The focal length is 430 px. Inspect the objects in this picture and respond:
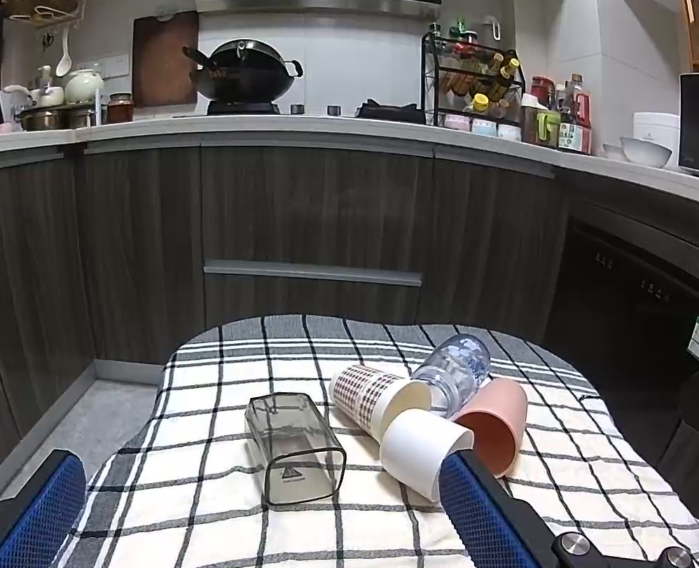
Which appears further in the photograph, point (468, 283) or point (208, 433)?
point (468, 283)

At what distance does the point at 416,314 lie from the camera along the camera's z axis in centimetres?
119.2

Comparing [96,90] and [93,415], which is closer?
[93,415]

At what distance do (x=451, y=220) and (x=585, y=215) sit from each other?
36.9 centimetres

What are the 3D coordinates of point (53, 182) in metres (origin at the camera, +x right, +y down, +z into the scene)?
(-0.748, -0.290, 0.908)

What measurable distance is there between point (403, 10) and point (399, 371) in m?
1.393

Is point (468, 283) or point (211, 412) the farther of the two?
point (468, 283)

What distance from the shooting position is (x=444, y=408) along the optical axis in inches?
16.52

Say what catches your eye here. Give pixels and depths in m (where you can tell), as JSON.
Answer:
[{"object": "clear printed glass bottle", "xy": [453, 372]}, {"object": "smoky clear square cup", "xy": [293, 448]}, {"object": "patterned cup", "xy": [369, 390], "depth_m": 0.402}, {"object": "pink cup", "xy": [495, 425], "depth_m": 0.367}, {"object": "white cup", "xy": [425, 452], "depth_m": 0.322}]

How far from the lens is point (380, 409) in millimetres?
378

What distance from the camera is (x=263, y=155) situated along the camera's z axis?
3.398 feet

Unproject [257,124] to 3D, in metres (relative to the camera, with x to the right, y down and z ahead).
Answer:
(-0.210, -0.395, 0.990)

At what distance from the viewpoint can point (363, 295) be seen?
116.7 cm

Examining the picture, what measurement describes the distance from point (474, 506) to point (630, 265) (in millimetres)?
932

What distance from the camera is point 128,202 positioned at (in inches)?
41.20

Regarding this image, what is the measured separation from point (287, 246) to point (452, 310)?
1.604 feet

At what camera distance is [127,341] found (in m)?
1.178

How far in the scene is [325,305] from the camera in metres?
1.170
